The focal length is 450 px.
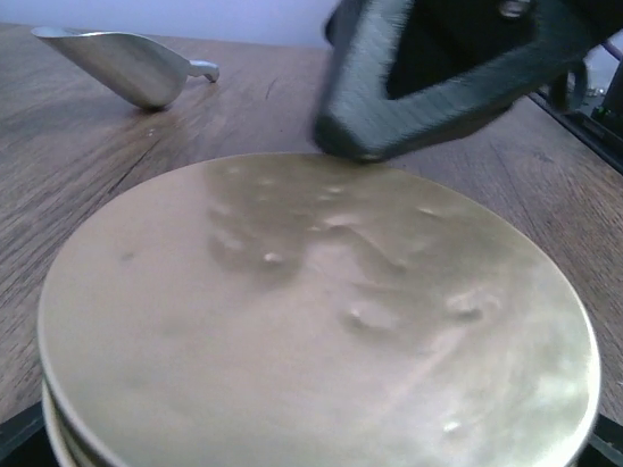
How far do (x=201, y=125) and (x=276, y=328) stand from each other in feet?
0.916

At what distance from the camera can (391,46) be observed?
10.1 cm

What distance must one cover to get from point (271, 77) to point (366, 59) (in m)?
0.361

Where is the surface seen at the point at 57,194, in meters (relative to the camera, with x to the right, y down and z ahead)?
(-0.127, -0.019, 0.219)

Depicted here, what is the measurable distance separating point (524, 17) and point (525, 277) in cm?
7.2

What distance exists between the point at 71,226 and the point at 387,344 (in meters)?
0.181

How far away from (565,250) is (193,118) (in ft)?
0.831

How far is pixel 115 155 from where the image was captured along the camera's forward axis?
0.865 feet

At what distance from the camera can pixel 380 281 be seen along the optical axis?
7.1 cm

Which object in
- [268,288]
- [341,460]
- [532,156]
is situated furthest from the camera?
[532,156]

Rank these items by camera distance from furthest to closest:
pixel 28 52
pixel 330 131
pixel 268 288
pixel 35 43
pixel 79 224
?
pixel 35 43
pixel 28 52
pixel 79 224
pixel 330 131
pixel 268 288

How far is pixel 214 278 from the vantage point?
6.9 centimetres

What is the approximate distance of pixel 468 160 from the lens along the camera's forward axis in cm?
29.6

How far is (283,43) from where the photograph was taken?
0.609 meters

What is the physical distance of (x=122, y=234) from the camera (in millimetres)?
76

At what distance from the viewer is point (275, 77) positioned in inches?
17.27

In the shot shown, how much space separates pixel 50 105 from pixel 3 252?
19.8cm

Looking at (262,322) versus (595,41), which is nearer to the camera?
(262,322)

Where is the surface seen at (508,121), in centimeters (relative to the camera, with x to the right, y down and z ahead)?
(16.5, -9.4, 37.6)

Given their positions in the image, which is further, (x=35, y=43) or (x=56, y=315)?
(x=35, y=43)

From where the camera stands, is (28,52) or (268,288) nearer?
(268,288)

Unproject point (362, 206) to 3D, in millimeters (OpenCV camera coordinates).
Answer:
(10, -5, 88)

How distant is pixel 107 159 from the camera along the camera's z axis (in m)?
0.258
